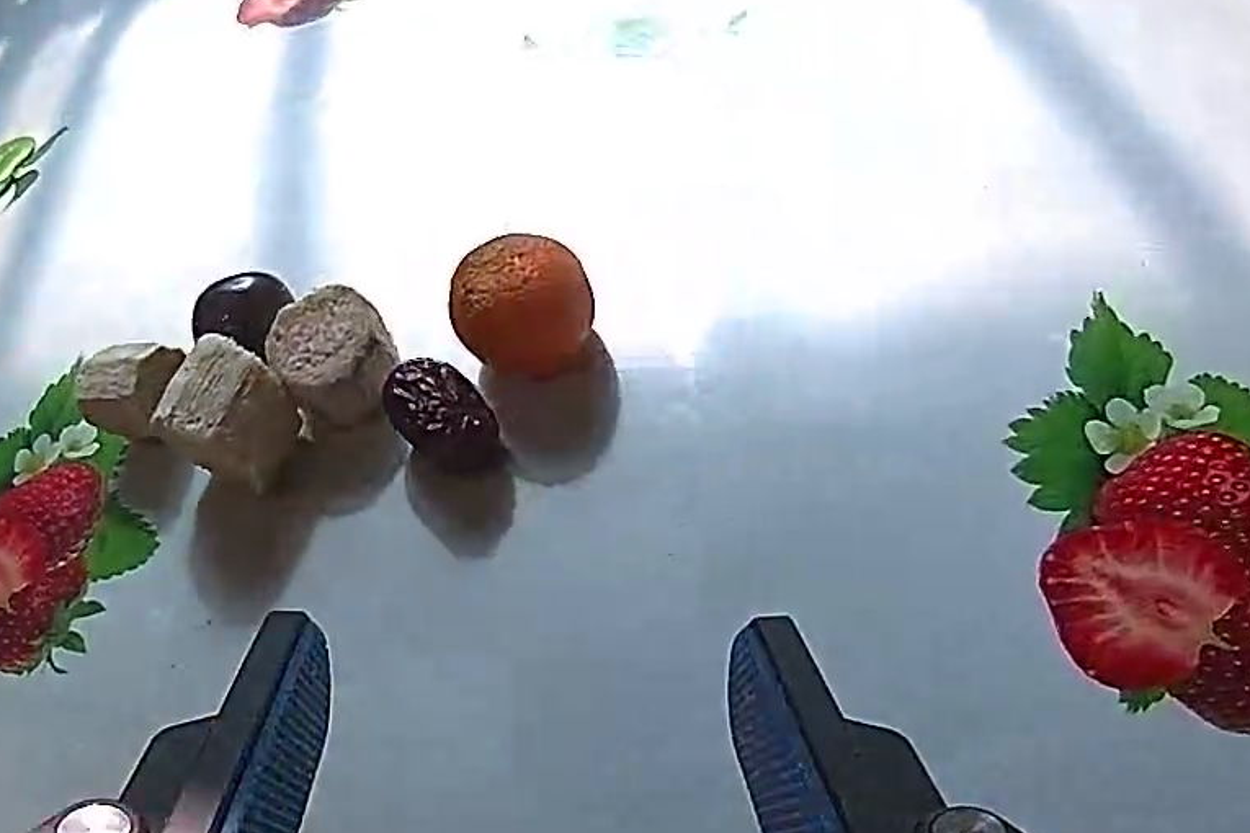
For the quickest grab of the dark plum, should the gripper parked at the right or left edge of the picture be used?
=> left
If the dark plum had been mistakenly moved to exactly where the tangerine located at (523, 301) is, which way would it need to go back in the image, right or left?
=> left
